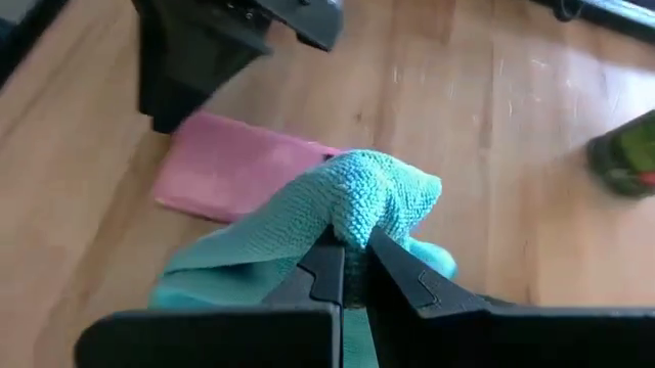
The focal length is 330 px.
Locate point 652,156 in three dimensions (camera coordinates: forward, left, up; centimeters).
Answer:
(26.6, -26.5, 2.2)

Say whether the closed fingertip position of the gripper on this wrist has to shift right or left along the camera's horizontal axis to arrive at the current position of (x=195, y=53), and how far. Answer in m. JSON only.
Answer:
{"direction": "left", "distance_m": 0.078}

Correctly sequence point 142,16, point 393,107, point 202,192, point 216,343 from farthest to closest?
point 393,107 > point 202,192 > point 142,16 > point 216,343

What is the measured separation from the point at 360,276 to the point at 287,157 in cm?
17.5

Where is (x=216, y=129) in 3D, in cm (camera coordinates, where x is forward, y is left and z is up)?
(24.9, 8.4, 4.1)

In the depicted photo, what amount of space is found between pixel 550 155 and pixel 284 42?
26.6cm

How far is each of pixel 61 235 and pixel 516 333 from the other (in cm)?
25.2

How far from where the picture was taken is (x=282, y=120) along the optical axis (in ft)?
0.861

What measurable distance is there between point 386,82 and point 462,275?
6.88 inches

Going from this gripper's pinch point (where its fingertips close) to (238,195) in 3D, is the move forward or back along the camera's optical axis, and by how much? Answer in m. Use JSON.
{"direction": "forward", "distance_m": 0.124}

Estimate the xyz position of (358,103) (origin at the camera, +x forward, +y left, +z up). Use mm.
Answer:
(283, -26, 69)

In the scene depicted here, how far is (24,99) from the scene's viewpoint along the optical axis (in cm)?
22.9

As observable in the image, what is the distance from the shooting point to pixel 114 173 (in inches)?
8.78

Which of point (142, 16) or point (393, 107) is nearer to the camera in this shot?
point (142, 16)

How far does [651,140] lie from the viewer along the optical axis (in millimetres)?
266

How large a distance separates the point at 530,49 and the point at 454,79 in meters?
0.113

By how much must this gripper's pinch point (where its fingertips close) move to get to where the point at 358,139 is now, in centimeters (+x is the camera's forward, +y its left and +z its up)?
(16.0, -1.4, 5.5)

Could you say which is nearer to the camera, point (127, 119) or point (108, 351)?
point (108, 351)

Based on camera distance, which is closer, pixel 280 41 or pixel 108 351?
pixel 108 351

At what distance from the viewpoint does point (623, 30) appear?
0.380 meters

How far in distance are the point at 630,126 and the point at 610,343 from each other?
354mm

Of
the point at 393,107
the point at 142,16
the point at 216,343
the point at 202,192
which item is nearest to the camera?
the point at 216,343

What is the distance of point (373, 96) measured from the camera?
28.8 cm

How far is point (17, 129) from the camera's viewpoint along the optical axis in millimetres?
221

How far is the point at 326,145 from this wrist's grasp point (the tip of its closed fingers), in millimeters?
161

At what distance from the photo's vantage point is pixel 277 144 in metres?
0.254

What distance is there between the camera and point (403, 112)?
0.288 m
